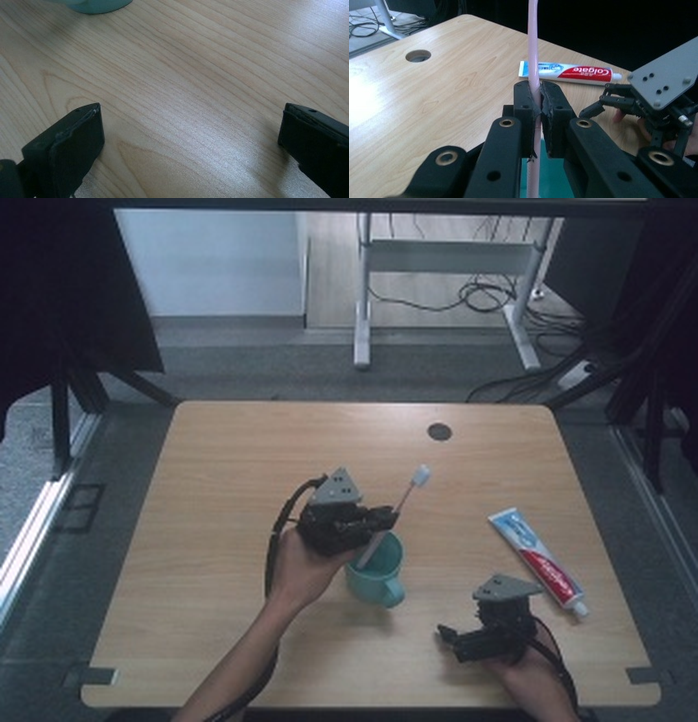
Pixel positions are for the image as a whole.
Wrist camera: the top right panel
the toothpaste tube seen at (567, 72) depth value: 35.8 centimeters
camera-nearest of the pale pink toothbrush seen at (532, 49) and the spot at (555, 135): The spot at (555, 135)
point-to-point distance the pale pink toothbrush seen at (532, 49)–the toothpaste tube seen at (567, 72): 26.1 centimeters
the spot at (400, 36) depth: 149.6 centimeters
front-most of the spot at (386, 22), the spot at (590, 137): The spot at (590, 137)
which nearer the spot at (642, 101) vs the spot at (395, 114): The spot at (642, 101)
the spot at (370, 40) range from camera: 146.6 centimeters
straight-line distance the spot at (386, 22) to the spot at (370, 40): 19.3 centimeters
